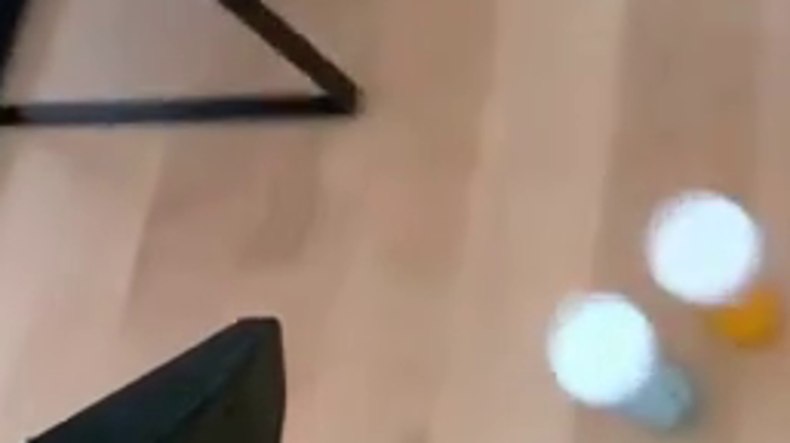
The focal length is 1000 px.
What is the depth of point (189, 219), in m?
0.387
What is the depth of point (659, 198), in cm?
31.0
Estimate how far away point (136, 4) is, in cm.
44.7
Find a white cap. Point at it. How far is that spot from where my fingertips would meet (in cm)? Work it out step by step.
Where the fingertips would meet: pixel (557, 373), depth: about 11.0 cm
White cap: pixel (708, 238), depth: about 23.6 cm
Ahead = object depth - fingertip depth = 23.6 - 11.0 = 12.6 cm
Right of the fingertips: about 4.8 cm
Down from the fingertips: about -1.0 cm
Straight-line distance = sqrt(ahead^2 + right^2 + down^2) = sqrt(12.6^2 + 4.8^2 + (-1.0)^2) = 13.5 cm
